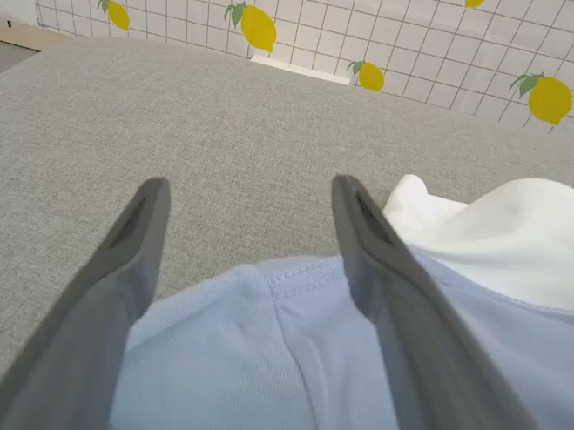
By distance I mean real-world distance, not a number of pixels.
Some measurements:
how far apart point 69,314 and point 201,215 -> 16.9 cm
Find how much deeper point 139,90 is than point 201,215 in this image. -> 9.2 cm
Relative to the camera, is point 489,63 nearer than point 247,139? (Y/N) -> N
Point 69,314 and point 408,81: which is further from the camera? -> Point 408,81
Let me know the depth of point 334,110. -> 35.3 cm
